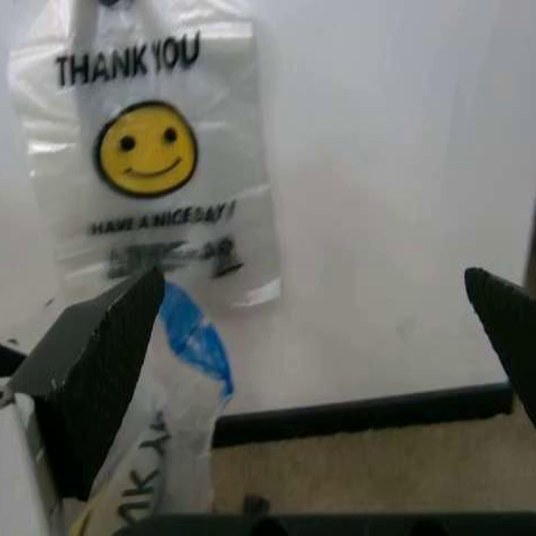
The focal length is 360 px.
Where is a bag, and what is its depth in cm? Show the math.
Location: (136, 92)
Endpoints: (30, 163), (261, 139)
Apparent span = √((261 - 30)² + (163 - 139)²) = 232 px
Actual span ≈ 29.3 cm
Distance = focal length × actual span / apparent span = 360 × 29.3 / 232 = 45.5 cm
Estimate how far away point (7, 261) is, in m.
0.534
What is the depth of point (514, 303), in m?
0.098
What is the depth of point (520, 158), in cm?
47.2
